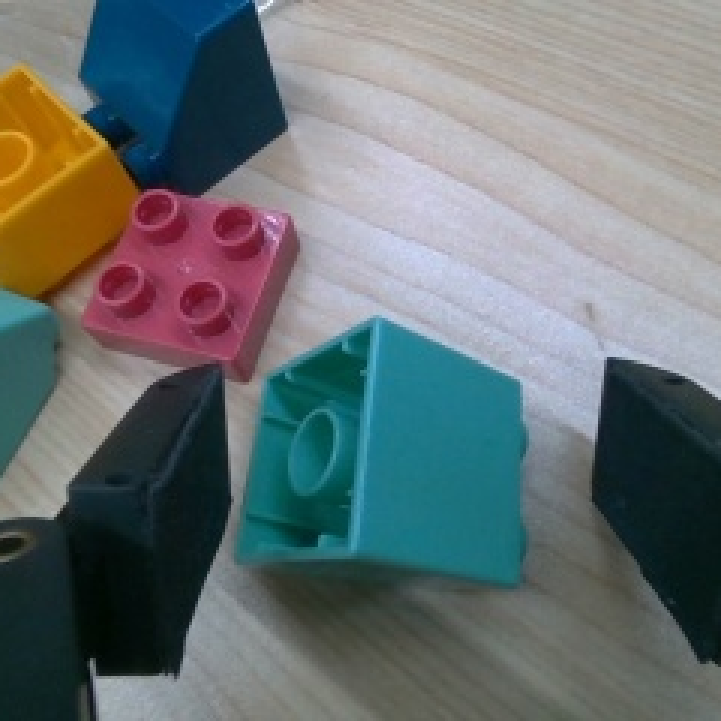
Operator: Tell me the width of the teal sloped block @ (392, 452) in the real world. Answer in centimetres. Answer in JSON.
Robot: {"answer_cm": 3.7}
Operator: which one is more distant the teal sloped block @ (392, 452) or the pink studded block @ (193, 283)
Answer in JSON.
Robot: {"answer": "pink studded block"}
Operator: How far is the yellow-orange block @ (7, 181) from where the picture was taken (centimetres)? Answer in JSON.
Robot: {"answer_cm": 11.5}
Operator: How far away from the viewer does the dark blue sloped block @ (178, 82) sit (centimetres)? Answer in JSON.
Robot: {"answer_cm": 11.8}
